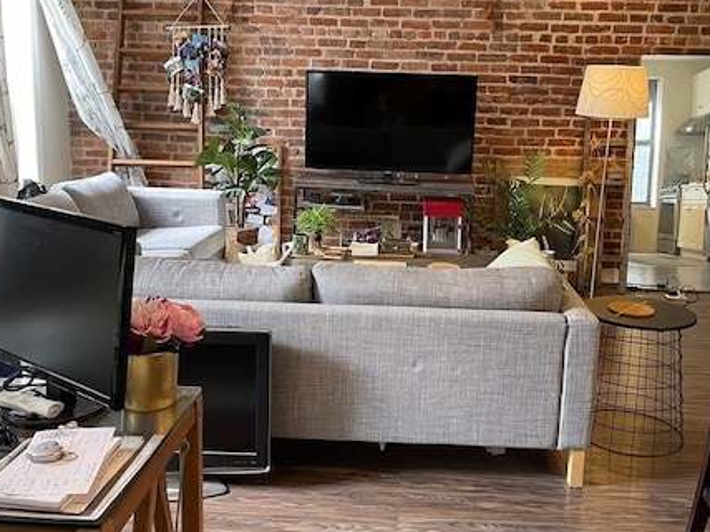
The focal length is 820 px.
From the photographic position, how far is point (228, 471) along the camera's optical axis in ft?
9.08

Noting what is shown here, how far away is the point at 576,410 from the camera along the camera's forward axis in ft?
8.95

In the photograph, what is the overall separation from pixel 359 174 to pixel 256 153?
743mm

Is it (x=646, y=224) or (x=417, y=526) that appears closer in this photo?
(x=417, y=526)

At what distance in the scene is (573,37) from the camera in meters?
5.61

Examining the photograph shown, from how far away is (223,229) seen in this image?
17.0 feet

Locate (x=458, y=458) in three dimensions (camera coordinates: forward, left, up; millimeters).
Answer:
(3066, -386, -712)

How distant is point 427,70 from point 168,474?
3.83 m

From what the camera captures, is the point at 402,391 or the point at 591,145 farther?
the point at 591,145

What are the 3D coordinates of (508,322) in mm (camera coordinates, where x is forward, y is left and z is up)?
(2684, -505, -184)

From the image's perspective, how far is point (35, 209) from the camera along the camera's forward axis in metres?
1.62

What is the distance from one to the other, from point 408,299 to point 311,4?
359 centimetres

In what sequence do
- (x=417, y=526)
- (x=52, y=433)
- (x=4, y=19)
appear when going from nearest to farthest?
(x=52, y=433), (x=417, y=526), (x=4, y=19)

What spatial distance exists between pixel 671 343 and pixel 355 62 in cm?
292

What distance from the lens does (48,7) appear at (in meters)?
5.20

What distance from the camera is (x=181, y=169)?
605cm

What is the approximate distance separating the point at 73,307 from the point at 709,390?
3.22m

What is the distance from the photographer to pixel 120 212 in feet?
16.0

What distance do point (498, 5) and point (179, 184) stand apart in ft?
8.70

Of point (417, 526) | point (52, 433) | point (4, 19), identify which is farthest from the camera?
point (4, 19)

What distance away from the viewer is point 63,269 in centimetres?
156

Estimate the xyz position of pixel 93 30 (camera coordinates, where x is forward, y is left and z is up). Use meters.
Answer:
(5.86, 1.89, 1.70)

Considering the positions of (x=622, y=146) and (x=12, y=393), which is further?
(x=622, y=146)
